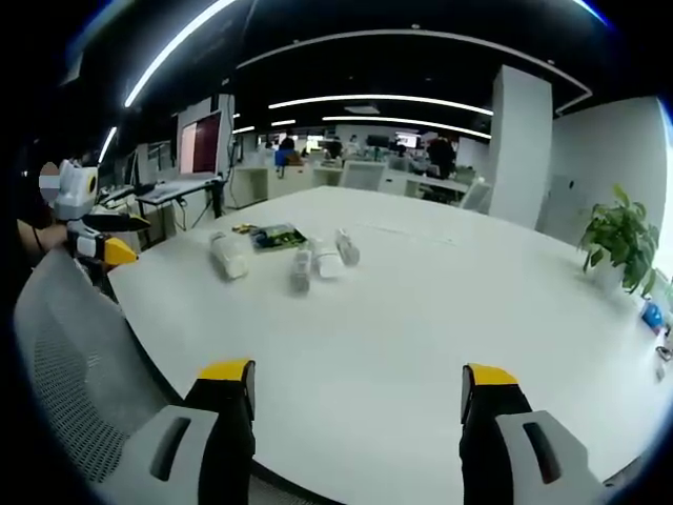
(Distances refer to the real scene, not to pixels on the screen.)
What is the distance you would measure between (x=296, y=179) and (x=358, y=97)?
307.4 centimetres

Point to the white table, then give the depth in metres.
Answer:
(441, 316), 0.293 metres

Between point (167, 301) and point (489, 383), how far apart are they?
40.5 cm

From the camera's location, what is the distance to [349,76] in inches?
129.25

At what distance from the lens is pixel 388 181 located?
2.320m

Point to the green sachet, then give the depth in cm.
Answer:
(272,236), 50.9 cm

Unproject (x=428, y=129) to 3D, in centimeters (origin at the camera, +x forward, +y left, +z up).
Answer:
(458.8, -197.6, 330.0)

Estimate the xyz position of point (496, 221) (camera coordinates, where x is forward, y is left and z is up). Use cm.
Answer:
(90.5, -72.4, 19.9)

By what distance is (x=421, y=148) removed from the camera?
465.4cm

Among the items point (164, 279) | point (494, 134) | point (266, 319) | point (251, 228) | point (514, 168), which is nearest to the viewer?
point (266, 319)

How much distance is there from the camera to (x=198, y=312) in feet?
0.845

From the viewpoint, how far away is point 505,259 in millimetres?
495

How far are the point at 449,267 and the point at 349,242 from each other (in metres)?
0.214

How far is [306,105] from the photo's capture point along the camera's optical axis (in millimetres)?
4631

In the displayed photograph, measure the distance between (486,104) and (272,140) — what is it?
5130mm

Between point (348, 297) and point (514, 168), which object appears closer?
point (348, 297)

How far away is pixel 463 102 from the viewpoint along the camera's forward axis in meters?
3.413

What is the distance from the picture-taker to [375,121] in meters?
4.819

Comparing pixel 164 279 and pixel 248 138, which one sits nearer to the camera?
pixel 164 279
